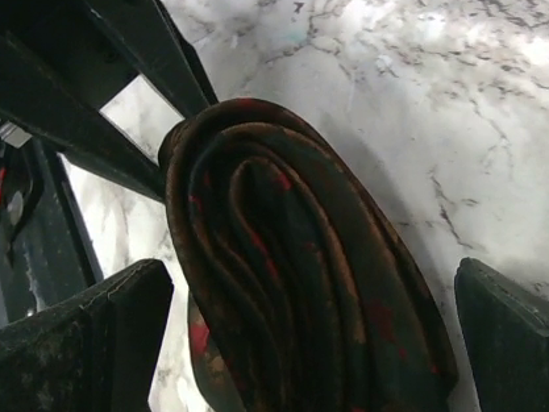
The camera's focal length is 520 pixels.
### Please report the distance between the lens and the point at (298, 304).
15.2 cm.

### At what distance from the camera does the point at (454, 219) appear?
16.0 cm.

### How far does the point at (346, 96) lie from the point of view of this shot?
20.2 cm.

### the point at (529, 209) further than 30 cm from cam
Nope.

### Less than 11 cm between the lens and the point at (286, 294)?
Nope.

